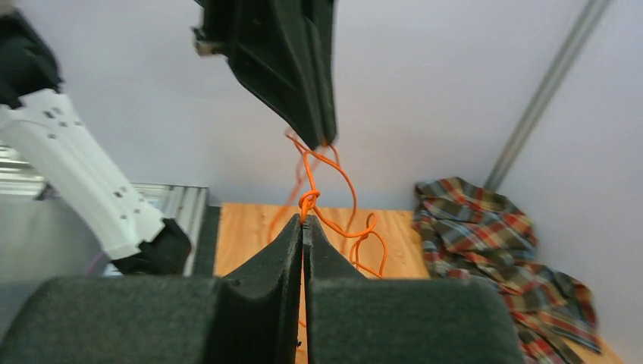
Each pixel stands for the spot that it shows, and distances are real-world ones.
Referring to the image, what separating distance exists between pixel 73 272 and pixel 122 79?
342mm

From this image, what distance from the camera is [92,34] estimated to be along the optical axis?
0.54 m

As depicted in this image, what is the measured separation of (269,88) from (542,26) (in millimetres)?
704

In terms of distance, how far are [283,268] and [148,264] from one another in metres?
0.37

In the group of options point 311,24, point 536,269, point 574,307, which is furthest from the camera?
point 536,269

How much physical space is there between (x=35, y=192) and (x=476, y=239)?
0.90 metres

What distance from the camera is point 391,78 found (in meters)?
0.67

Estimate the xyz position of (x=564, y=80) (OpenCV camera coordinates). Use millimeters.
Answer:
(532, -216, 698)

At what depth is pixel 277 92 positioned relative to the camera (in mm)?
205

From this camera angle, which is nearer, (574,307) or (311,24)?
(311,24)

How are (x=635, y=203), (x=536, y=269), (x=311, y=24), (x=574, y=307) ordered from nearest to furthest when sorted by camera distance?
(x=311, y=24) → (x=635, y=203) → (x=574, y=307) → (x=536, y=269)

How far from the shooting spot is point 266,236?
2.166 feet

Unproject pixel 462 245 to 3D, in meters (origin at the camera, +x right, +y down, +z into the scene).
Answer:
(0.297, 0.135, 0.673)

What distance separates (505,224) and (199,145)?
0.70 m

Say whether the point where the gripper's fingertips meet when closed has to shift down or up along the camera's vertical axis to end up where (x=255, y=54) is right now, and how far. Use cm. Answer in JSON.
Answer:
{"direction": "up", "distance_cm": 9.5}

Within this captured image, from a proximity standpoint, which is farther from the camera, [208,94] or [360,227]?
[360,227]

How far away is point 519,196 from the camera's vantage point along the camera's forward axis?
794mm

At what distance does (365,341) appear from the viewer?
30 mm

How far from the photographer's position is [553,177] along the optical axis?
712 millimetres

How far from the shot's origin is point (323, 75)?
189mm

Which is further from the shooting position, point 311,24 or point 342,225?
point 342,225

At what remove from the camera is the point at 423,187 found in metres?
0.82

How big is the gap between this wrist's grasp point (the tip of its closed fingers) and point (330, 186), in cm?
66.0

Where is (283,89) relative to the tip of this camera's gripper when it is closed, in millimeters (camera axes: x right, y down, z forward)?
(-15, -75, 48)

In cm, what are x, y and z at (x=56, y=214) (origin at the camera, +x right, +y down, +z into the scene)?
(-49.0, 6.4, 60.3)

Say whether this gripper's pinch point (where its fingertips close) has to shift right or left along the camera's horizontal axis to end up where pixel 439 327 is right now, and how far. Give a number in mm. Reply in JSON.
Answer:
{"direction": "right", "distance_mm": 17}

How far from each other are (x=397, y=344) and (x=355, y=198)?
76.3 cm
